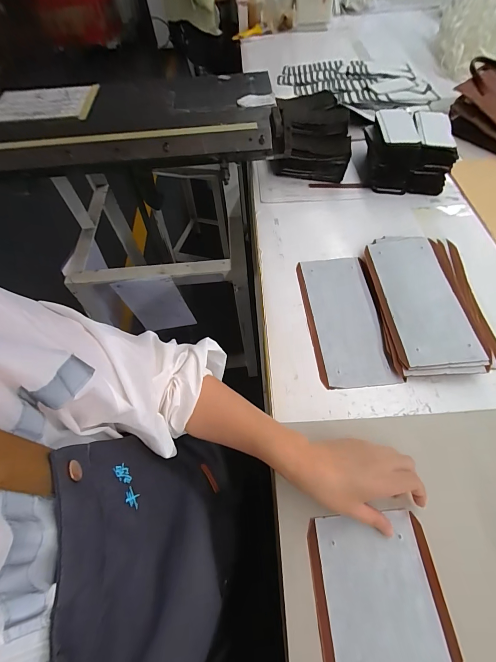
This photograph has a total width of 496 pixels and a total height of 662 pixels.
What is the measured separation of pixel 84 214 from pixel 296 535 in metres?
0.815

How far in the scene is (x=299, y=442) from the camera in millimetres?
340

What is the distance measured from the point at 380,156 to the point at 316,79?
21.22 inches

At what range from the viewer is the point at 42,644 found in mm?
181

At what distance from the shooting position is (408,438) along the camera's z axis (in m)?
0.387

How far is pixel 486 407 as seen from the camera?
40.3 centimetres

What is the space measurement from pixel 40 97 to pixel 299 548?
97.9cm

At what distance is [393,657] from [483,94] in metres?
1.086

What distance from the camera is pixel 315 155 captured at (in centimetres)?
64.8

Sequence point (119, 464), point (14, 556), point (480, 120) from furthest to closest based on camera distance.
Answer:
point (480, 120), point (119, 464), point (14, 556)

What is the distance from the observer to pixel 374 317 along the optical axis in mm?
486

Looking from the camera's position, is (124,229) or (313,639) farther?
(124,229)

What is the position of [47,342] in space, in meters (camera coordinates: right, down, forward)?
(-0.144, 0.008, 0.228)

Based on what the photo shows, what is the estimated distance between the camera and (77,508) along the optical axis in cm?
21.0

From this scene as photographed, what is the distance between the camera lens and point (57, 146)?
580 millimetres

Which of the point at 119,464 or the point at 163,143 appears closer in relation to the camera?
the point at 119,464

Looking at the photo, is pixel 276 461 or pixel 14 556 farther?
pixel 276 461

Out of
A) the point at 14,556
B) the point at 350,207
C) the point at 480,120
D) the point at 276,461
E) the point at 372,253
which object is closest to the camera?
the point at 14,556

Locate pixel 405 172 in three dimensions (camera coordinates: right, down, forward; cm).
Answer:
(33.4, -33.3, 63.3)

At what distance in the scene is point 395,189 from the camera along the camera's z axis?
658 mm

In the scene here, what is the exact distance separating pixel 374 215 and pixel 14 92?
842mm

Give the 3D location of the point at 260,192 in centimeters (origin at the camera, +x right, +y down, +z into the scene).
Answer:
(3.1, -30.2, 67.0)

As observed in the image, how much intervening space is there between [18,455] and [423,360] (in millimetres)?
459
